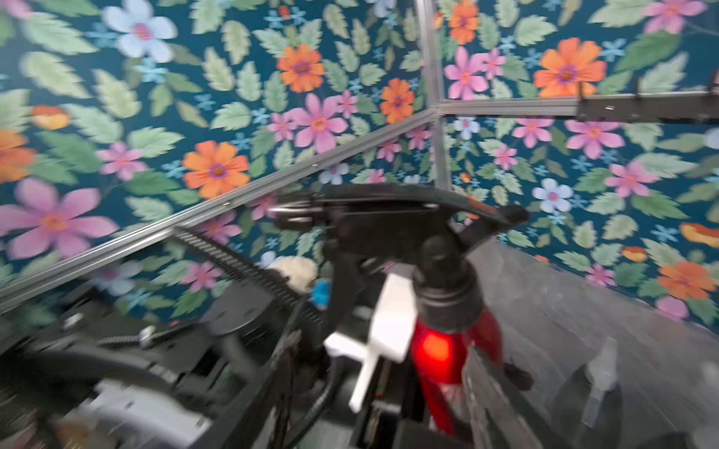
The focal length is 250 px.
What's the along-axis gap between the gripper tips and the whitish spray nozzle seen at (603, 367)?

The whitish spray nozzle seen at (603, 367) is 13.9 cm ahead.

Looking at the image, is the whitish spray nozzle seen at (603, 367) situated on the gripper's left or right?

Right, judging by the image.

